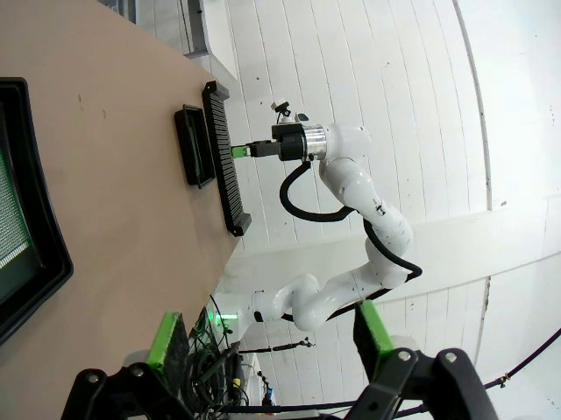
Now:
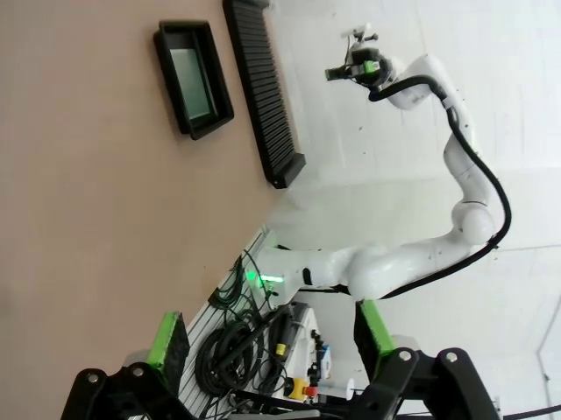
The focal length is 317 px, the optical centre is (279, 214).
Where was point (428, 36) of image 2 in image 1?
[339, 120]
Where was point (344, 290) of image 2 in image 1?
[289, 318]
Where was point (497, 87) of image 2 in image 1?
[398, 158]
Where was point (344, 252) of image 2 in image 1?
[285, 289]
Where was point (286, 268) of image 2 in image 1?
[239, 306]
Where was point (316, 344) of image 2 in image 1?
[264, 381]
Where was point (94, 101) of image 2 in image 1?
[153, 150]
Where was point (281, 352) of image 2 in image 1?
[238, 385]
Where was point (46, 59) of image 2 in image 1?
[135, 113]
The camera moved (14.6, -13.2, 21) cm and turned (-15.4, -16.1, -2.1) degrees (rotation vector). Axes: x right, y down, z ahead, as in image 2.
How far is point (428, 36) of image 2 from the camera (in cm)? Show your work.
Match in image 1: (339, 120)
Lens distortion: too large to triangulate
Depth ≈ 140.8 cm
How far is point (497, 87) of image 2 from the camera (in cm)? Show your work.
Match in image 1: (398, 158)
Lens distortion: too large to triangulate
Depth ≈ 137.9 cm
